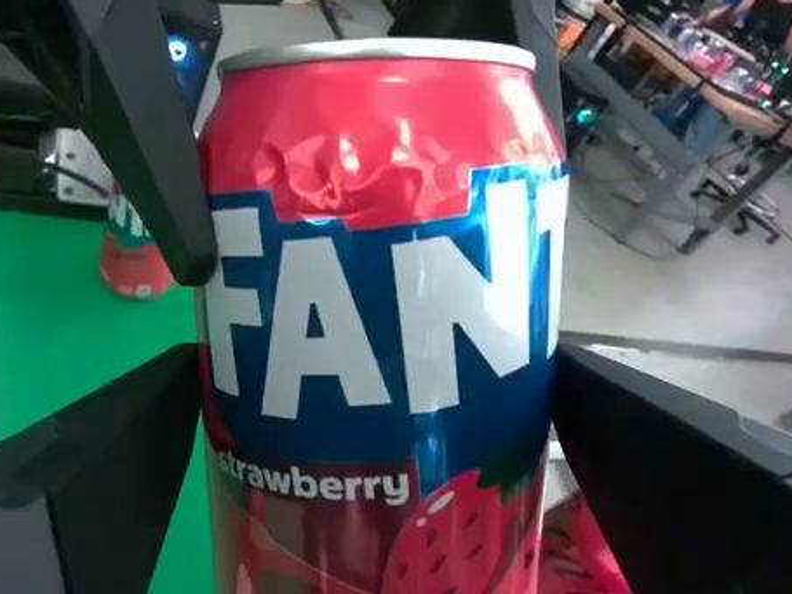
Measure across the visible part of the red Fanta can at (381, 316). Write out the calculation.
True size ≈ 5.5 cm
Opposite edges: (202, 316), (556, 316)
Size in pixels = 556 - 202 = 354 px
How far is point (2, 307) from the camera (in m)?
0.42
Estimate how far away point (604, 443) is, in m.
0.09
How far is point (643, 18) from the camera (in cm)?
303.3
